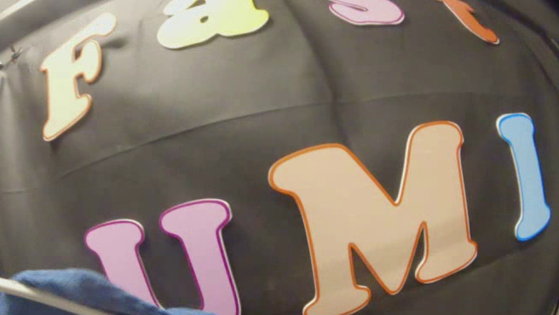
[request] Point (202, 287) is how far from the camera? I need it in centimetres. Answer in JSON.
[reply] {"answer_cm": 37.8}
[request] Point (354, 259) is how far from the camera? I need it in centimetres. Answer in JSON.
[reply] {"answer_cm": 37.9}
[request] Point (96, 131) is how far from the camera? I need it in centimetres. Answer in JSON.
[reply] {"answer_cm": 44.8}
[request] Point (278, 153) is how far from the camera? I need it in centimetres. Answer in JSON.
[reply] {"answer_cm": 42.1}
